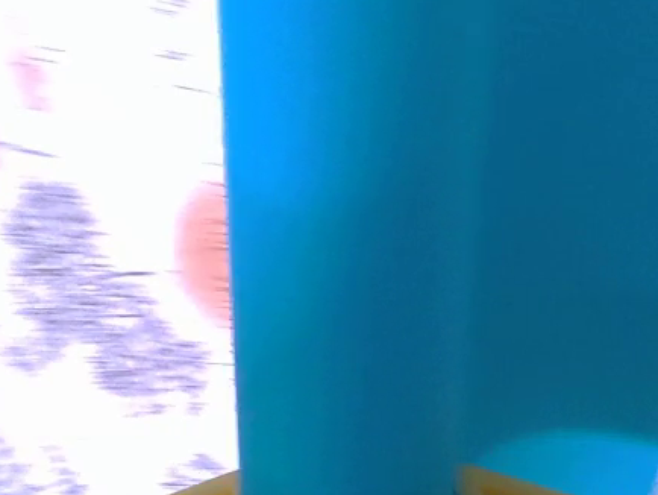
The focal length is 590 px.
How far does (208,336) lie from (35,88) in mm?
80

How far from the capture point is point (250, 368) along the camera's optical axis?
0.182ft

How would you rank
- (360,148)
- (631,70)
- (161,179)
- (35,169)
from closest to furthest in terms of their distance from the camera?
(360,148) < (631,70) < (161,179) < (35,169)

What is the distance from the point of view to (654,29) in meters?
0.08

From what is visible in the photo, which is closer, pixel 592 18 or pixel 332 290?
pixel 332 290

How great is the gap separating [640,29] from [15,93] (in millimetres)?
153

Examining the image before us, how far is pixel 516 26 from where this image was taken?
0.09m

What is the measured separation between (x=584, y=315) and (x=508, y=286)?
1.3 centimetres

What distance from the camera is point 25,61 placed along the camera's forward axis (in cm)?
15.8

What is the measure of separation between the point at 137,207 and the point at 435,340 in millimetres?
114

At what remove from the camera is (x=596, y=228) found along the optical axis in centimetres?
9.3

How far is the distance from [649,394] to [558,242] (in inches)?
1.17

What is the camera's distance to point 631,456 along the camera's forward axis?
0.10 meters

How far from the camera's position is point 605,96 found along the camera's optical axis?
88 millimetres

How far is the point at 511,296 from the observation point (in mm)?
101

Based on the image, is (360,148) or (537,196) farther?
(537,196)

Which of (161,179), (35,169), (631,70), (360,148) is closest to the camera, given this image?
(360,148)

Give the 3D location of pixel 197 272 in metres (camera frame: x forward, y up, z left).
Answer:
(0.144, -0.006, 0.032)

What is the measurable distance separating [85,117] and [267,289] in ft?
0.39

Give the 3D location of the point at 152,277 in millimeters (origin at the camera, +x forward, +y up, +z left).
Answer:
(152, -8, 45)

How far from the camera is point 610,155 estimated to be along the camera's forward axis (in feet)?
0.29

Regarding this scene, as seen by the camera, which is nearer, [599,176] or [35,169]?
[599,176]

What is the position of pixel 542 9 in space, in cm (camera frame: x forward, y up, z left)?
(8.8, 3.5, -3.2)
